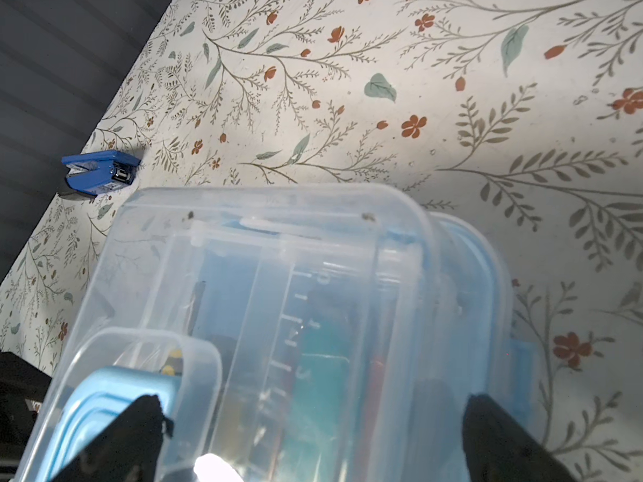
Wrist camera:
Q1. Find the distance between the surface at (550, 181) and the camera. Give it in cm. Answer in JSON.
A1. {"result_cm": 18.2}

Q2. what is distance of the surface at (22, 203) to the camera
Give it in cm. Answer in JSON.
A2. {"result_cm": 57.3}

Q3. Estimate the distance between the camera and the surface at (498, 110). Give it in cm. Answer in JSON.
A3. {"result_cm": 20.6}

